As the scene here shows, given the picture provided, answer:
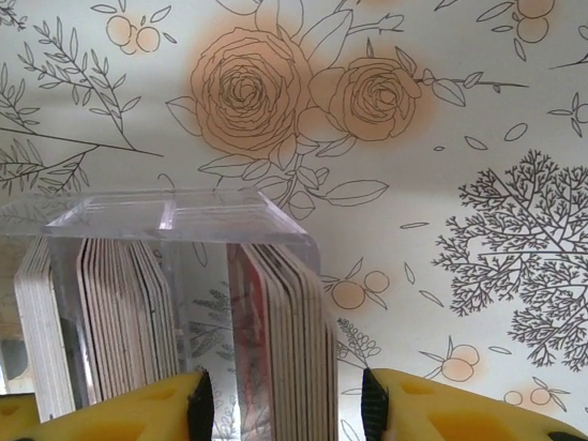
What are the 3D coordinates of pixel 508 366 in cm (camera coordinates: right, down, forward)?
(7.6, 5.2, 14.8)

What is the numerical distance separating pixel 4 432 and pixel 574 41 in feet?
0.646

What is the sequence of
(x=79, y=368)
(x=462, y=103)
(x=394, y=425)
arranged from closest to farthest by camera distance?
(x=394, y=425)
(x=79, y=368)
(x=462, y=103)

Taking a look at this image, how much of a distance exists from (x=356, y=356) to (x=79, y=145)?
0.415 feet

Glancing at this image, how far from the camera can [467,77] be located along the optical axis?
131mm

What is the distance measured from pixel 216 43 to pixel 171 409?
0.368ft

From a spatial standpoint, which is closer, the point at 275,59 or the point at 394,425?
the point at 394,425

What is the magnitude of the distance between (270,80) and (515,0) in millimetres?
77

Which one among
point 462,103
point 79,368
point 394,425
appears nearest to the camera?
point 394,425

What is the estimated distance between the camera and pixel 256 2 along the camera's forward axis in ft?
0.436

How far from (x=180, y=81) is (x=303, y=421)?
11.1 cm

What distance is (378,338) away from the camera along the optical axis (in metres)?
0.151

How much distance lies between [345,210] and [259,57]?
0.058 m

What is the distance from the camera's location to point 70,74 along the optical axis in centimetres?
14.4

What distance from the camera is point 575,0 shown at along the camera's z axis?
12.4 centimetres

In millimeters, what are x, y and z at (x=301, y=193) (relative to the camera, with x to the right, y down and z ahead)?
(2, -9, 143)

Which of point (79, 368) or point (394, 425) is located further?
point (79, 368)

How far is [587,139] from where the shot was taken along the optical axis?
131 millimetres

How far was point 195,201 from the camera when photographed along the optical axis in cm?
13.8

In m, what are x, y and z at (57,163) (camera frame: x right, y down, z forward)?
(-0.087, -0.021, 0.151)

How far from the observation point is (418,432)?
62 mm

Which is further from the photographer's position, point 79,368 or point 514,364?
point 514,364

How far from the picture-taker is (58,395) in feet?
0.362
